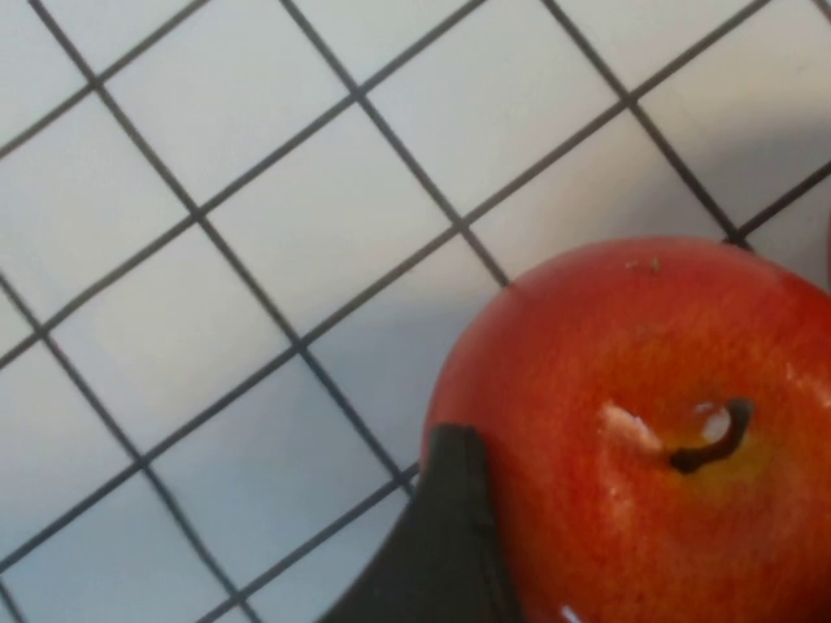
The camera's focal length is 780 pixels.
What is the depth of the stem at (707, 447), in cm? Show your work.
Actual span ~ 1.2 cm
Opposite edges: (680, 473), (753, 406)
Apparent span = sqrt((753 - 680)**2 + (473 - 406)**2) = 99 px
Depth = focal length * actual span / apparent span = 780 * 1.2 / 99 = 9.5 cm
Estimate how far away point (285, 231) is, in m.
0.189
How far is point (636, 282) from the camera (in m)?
0.103
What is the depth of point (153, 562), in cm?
19.3
